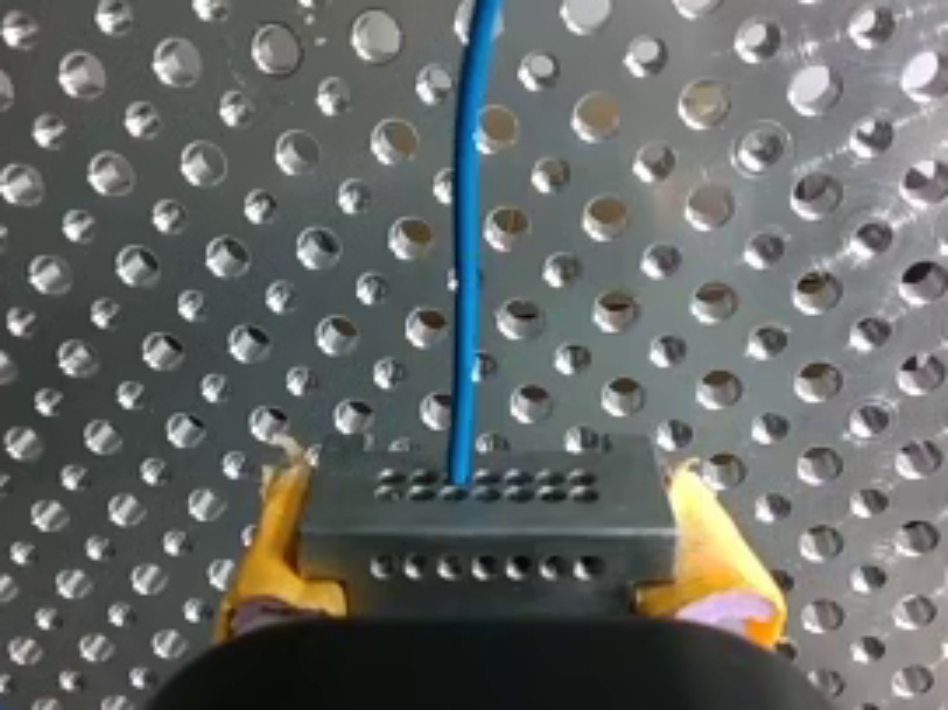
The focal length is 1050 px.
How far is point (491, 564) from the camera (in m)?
0.116
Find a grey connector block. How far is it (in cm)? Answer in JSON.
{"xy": [540, 540], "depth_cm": 11.3}
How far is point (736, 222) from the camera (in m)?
0.209
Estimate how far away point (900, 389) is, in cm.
22.0
